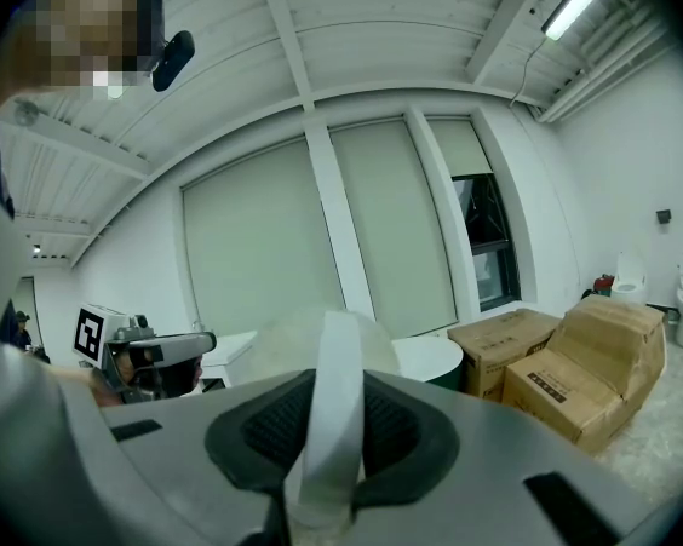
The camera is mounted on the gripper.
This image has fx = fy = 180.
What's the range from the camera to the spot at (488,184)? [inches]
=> Close to 62.2 inches.
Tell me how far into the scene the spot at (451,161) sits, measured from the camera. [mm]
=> Close to 1510 millimeters.
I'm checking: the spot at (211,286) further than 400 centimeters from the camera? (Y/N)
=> N
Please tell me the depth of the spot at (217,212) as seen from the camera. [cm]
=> The depth is 157.9 centimeters.
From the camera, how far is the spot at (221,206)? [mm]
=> Roughly 1576 millimeters from the viewpoint.
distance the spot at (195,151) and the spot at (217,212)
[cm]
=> Close to 75.0 centimeters.
